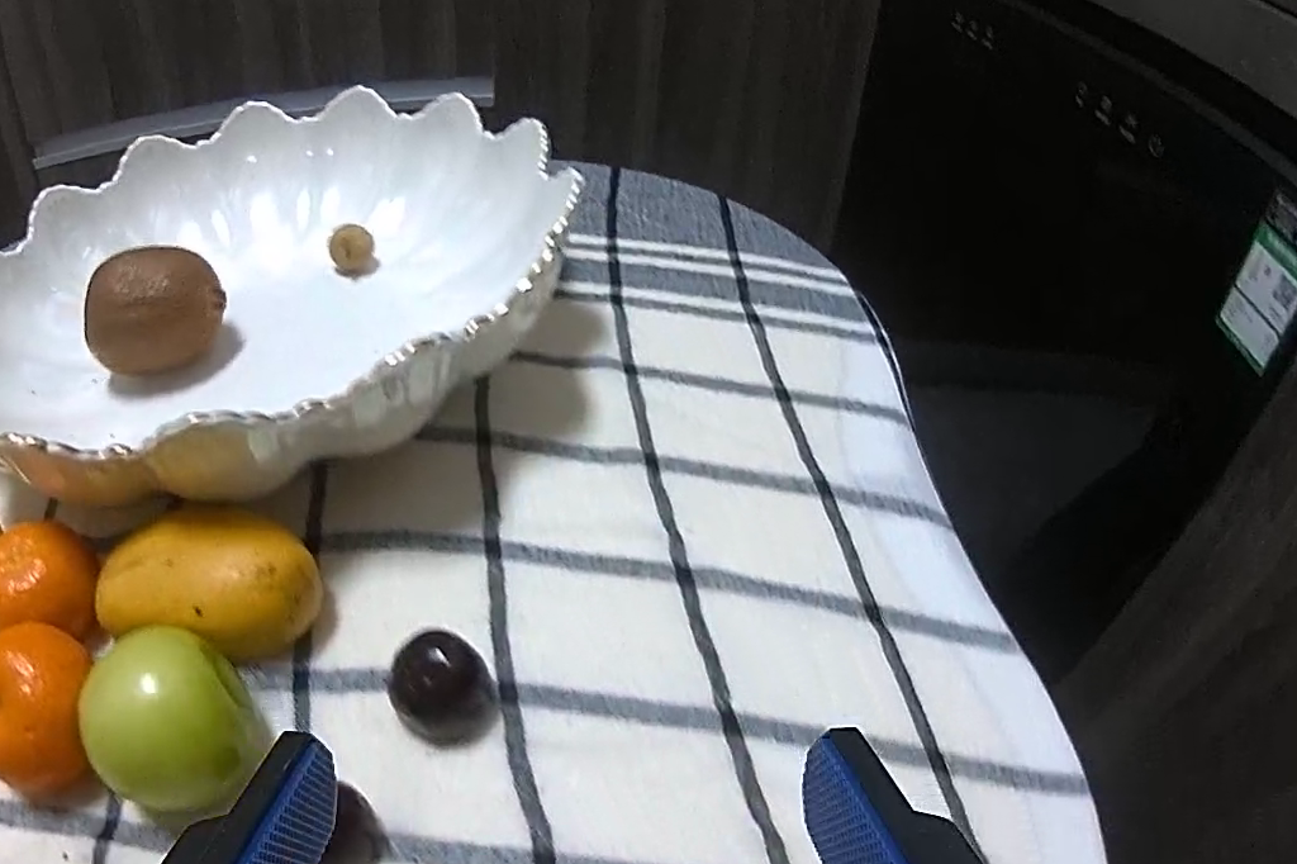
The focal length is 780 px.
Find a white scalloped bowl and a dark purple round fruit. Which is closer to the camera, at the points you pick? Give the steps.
White scalloped bowl: pixel (319, 365), depth: about 30.6 cm
Dark purple round fruit: pixel (440, 686), depth: about 19.7 cm
Comparison: 19.7 < 30.6
Closer to the camera: dark purple round fruit
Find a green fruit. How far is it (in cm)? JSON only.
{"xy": [172, 731], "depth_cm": 16.4}
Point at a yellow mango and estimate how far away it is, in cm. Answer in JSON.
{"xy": [228, 577], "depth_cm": 20.4}
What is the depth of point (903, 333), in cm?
71.5
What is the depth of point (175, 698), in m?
0.167
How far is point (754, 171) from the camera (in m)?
0.827
